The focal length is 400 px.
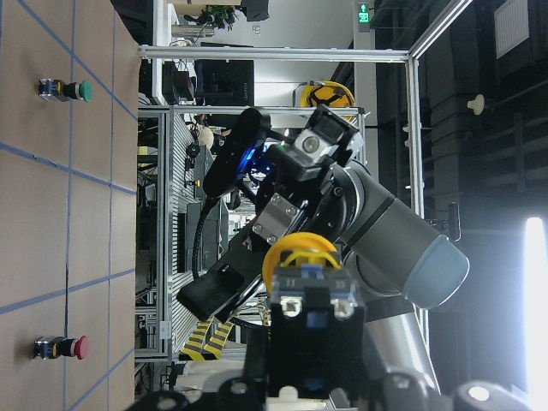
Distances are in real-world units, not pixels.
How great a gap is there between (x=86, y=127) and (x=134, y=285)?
21.42 inches

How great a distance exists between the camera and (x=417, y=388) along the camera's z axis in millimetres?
110

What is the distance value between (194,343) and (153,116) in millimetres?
1126

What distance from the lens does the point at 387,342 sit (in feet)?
1.595

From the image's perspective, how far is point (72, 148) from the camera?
80.6 centimetres

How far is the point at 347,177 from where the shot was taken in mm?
284

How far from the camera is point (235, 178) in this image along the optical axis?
30.0 cm

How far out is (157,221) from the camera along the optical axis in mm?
1818

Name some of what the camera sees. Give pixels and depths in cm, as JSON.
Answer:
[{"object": "button", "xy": [300, 259], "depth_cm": 16.4}]

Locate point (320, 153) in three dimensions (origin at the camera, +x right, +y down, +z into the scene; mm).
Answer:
(25, -30, 225)

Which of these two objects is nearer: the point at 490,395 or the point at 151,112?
the point at 490,395

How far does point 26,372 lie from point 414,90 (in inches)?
50.13

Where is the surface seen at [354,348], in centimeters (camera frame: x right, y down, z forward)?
(2.5, 4.6, 12.8)

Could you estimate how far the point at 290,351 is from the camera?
0.422 feet

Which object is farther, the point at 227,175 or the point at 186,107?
the point at 186,107

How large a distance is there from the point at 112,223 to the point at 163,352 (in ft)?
3.201

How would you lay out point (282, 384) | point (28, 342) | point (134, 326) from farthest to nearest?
1. point (134, 326)
2. point (28, 342)
3. point (282, 384)

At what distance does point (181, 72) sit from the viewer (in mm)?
2002
